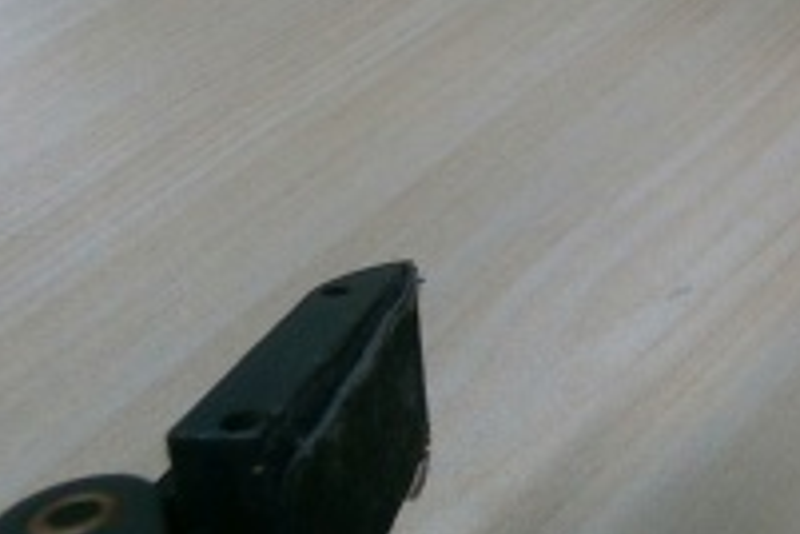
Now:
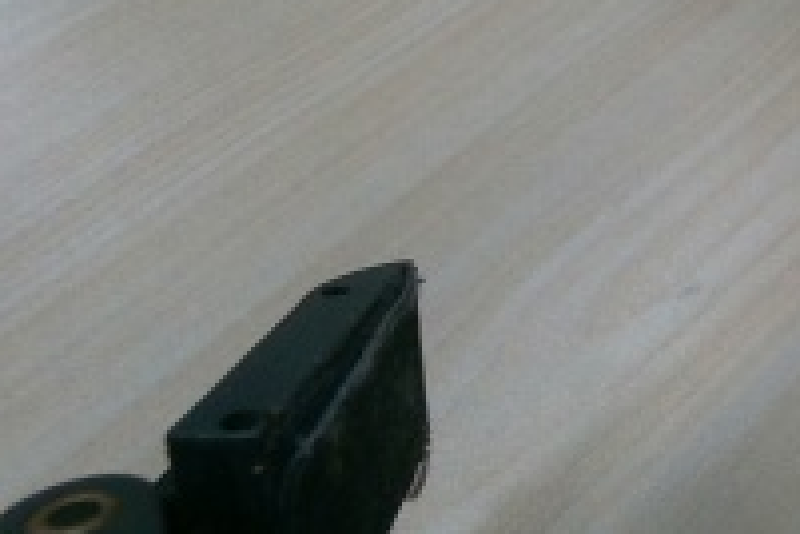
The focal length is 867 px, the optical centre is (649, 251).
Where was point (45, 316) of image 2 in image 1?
[36, 322]
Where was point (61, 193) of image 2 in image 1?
[52, 198]
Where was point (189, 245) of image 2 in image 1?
[180, 249]
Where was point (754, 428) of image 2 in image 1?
[744, 428]
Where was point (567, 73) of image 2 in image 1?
[557, 76]
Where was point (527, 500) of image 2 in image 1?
[518, 501]
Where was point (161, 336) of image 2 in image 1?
[152, 341]
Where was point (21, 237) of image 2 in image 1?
[12, 242]
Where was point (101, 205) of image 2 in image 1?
[92, 210]
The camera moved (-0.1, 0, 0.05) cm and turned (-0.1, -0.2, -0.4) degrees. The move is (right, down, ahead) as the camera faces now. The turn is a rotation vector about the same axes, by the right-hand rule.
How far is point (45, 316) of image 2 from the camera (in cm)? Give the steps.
In image 1: (36, 322)
Lens distortion: small
With the camera's turn undone = (36, 322) rotated by (0.1, 0.2, 0.4) degrees = (40, 316)
Shift in x = 40 − 45 = -5 px, too small to triangulate
Depth ≈ 14.2 cm
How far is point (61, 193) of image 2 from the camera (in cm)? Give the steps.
In image 1: (52, 198)
Lens distortion: small
With the camera's turn undone = (52, 198) rotated by (0.1, 0.2, 0.4) degrees = (57, 192)
Shift in x = 57 − 61 = -4 px, too small to triangulate
Depth ≈ 15.4 cm
